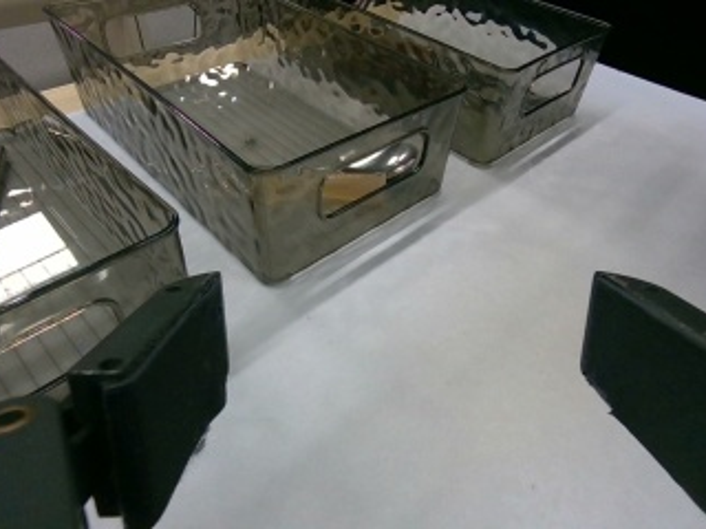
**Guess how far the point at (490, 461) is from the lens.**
20.2 cm

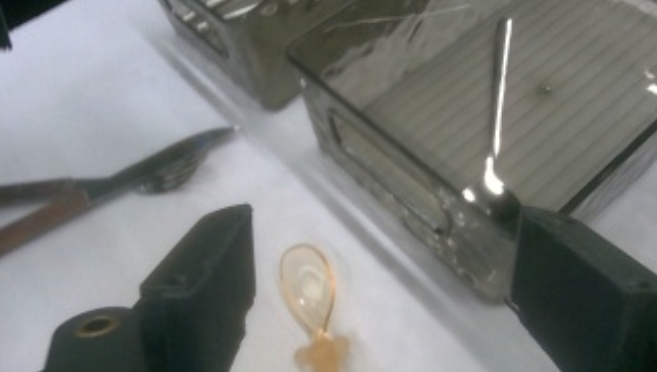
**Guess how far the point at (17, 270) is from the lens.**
27.8 cm

